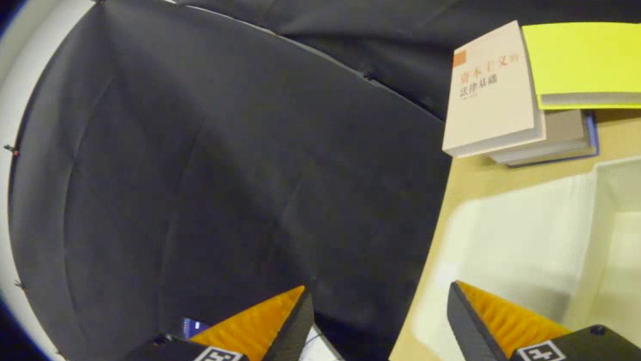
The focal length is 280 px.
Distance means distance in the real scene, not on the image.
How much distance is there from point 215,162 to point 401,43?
578 millimetres

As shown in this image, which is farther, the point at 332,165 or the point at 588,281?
the point at 332,165

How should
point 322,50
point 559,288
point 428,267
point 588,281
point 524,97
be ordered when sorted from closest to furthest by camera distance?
point 588,281, point 559,288, point 524,97, point 428,267, point 322,50

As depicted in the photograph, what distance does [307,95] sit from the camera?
0.71 metres

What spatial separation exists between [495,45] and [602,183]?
389 millimetres

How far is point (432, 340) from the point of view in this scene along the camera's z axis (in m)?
0.37

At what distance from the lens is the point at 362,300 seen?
2.689ft

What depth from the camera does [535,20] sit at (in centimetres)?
30.4

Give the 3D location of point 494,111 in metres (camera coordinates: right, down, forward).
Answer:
(0.262, -0.126, 0.352)

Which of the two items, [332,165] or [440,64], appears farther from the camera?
[332,165]

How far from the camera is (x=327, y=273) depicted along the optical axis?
31.01 inches

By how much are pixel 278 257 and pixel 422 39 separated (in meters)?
0.75

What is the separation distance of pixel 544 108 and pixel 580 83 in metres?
0.07

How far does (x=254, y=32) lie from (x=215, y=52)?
0.13 meters

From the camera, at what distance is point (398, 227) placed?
32.04 inches

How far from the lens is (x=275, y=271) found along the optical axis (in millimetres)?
757

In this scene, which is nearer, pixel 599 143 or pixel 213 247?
pixel 599 143

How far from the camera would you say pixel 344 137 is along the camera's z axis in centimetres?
74.6

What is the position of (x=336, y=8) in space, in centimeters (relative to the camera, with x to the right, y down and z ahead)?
(1.1, -44.5, 50.9)

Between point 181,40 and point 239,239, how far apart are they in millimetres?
671

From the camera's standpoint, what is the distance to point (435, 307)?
16.18 inches

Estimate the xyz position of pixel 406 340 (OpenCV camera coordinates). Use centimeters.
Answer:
(14.3, 35.1, 42.0)

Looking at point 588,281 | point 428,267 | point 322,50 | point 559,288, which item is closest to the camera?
point 588,281
